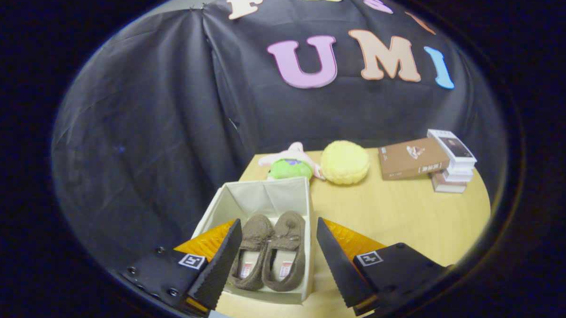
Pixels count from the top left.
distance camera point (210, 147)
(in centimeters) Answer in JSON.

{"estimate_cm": 70.6}

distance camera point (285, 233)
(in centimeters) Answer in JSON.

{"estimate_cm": 30.9}

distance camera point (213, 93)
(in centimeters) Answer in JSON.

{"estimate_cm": 64.6}

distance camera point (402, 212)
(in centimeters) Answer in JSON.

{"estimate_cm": 31.5}

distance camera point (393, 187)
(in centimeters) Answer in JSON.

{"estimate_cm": 39.9}

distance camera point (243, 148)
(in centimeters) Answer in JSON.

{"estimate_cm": 84.5}

